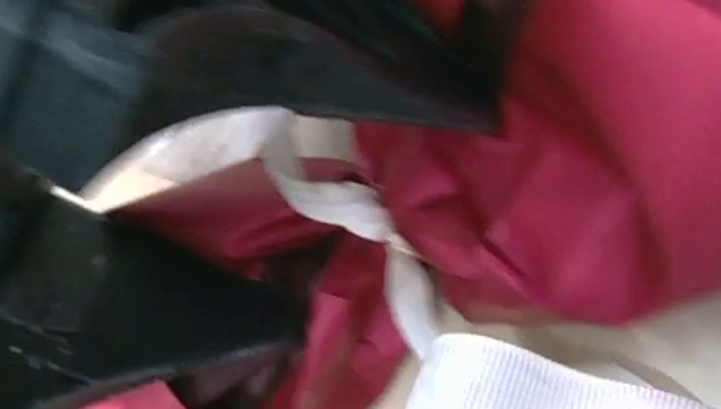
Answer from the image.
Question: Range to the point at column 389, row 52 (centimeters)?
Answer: 16.3 cm

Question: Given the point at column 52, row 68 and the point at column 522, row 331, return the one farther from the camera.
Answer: The point at column 522, row 331

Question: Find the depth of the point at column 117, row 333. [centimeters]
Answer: 20.3 cm

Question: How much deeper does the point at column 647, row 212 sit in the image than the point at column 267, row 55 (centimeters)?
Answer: 2.6 cm

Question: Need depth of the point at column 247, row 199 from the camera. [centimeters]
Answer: 22.1 cm

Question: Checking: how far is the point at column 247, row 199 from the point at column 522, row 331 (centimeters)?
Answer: 8.4 cm

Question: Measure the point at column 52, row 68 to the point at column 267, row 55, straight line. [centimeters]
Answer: 3.8 cm

